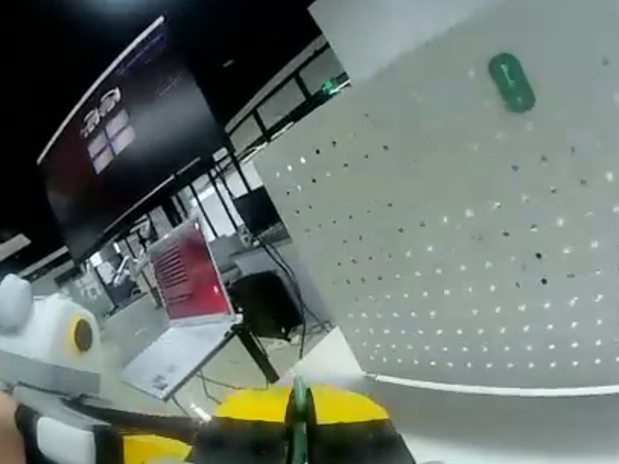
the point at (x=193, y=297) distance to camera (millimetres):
752
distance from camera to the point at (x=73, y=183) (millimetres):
663
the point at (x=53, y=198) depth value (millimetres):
694
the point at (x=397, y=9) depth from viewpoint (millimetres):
2206
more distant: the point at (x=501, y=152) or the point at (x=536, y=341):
point at (x=536, y=341)
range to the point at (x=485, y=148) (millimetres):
217
